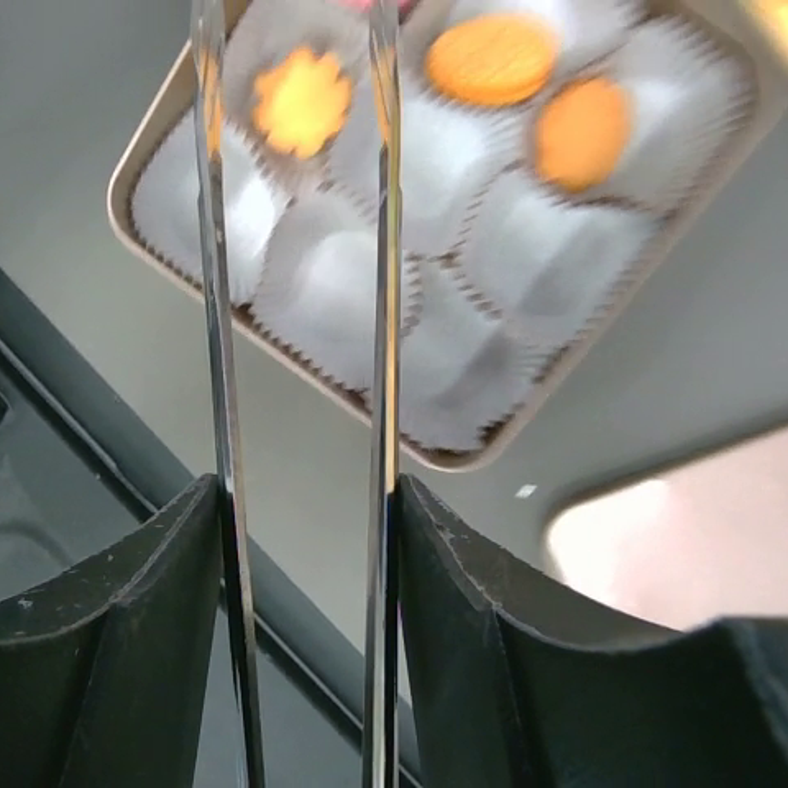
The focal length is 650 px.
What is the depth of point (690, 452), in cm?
28.5
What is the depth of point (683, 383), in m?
0.280
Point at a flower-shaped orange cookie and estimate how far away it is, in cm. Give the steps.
Position in the image: (304, 94)
Edge pixels: (262, 132), (342, 75)
Span in pixels = √((342 - 262)² + (132 - 75)²) = 98 px
True span ≈ 4.1 cm
Depth = focal length · true span / span in pixels = 650 · 4.1 / 98 = 27.2 cm
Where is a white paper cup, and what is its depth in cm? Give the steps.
Position in the image: (316, 299)
Edge pixels: (259, 287), (375, 292)
Span in pixels = √((375 - 259)² + (292 - 287)²) = 116 px
True span ≈ 5.0 cm
Depth = focal length · true span / span in pixels = 650 · 5.0 / 116 = 28.0 cm
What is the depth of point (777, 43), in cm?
24.9
